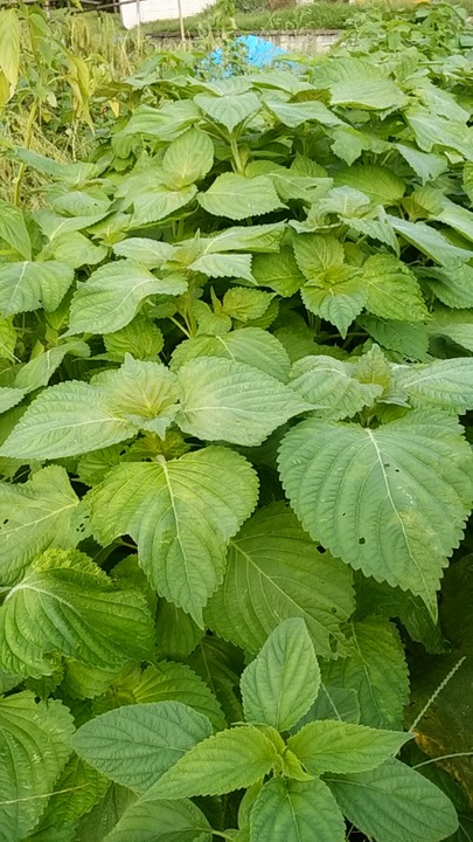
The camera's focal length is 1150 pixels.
How far from the spot at pixel column 431, row 381 is the plant stem at column 27, row 146? (Unit: feet) Return JSON.

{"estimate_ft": 4.5}

Let me know the depth of the plant stem at column 27, row 146. (Unit: feet) Return JSON.

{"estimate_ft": 9.2}

the depth at the spot at pixel column 333, row 422? (Unit: feet) Return JSON.

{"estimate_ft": 6.1}

Determine whether the spot at pixel column 70, row 680 is located at a distance greater than 7.6 ft from the camera. Return JSON.

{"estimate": false}

The spot at pixel column 182, row 470 is how far from the camera? (Unit: feet) Return JSON.

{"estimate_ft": 6.0}

distance camera the spot at pixel column 431, row 381
(Unit: feet) Return JSON.

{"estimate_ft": 6.2}

